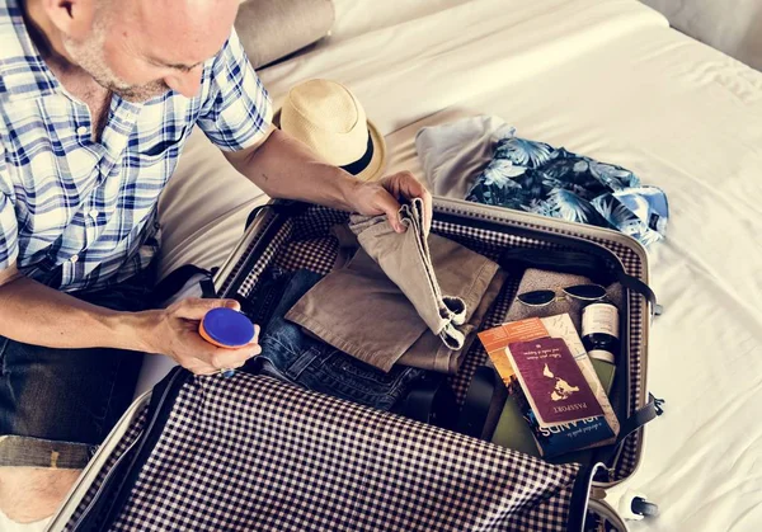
the dark glass bottle at (602, 338) camera range (feet) = 5.3
the straw fedora hat at (333, 127) camera range (feet) = 6.7
the folded tan garment at (398, 310) camera range (feet) = 5.3
the sunglasses at (568, 292) camera range (feet) = 5.5
pixel (662, 81) camera range (feet) = 7.8
pixel (249, 104) camera range (feet) = 5.9
pixel (111, 258) camera distance (feet) = 5.9
pixel (368, 384) z-depth (feet) = 5.2
